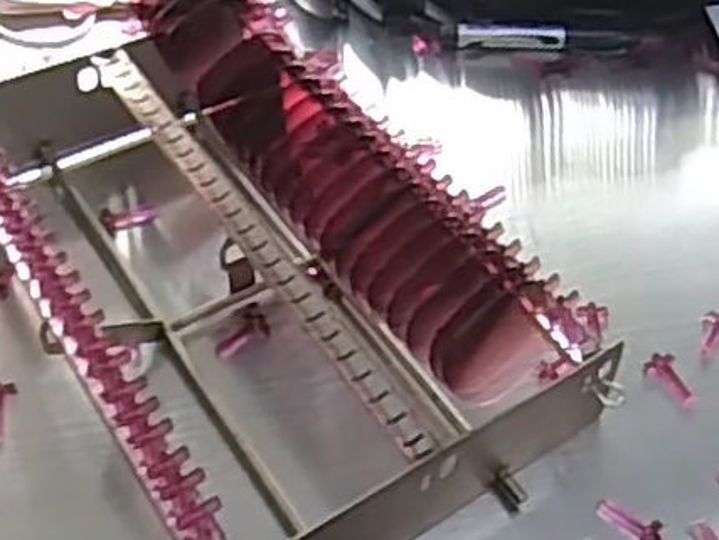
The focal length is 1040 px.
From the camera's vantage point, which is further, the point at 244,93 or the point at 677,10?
the point at 677,10

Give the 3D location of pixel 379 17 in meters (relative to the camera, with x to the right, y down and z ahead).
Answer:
(0.014, -0.174, 0.713)

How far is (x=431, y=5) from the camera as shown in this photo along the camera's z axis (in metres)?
0.697

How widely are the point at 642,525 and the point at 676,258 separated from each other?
170 millimetres

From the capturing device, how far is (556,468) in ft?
1.571

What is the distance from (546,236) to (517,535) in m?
0.192

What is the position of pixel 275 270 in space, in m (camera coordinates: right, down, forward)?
(-0.037, 0.000, 0.470)

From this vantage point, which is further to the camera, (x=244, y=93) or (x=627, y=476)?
(x=244, y=93)

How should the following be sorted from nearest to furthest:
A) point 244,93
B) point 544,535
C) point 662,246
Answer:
point 544,535
point 662,246
point 244,93

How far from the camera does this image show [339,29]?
28.37 inches

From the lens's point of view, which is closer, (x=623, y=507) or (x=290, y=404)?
(x=623, y=507)

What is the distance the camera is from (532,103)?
740mm

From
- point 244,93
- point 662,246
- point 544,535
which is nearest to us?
point 544,535

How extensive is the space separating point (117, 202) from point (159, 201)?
0.025m

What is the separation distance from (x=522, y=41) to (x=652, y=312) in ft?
0.768

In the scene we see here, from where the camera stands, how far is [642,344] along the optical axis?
52.1cm

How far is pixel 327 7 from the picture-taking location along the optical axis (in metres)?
0.710

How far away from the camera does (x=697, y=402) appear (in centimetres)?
49.8

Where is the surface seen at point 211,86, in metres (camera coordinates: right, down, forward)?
(-0.074, -0.092, 0.526)

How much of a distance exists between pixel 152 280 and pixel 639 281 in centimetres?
29.2

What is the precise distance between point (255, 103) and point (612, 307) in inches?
9.71

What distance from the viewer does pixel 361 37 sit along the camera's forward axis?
0.721 metres

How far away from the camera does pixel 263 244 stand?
480 millimetres
